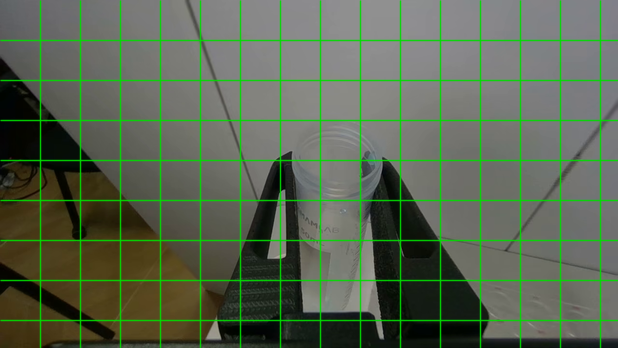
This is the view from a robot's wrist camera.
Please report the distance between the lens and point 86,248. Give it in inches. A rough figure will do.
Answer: 60
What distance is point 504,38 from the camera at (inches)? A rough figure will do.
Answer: 10
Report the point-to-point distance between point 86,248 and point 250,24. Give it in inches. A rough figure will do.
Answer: 66
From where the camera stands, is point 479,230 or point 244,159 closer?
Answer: point 479,230
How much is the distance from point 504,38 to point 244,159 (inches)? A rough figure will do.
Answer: 15
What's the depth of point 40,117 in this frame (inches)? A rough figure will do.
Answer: 56
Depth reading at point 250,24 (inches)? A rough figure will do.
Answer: 13
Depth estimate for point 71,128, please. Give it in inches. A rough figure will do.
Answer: 26
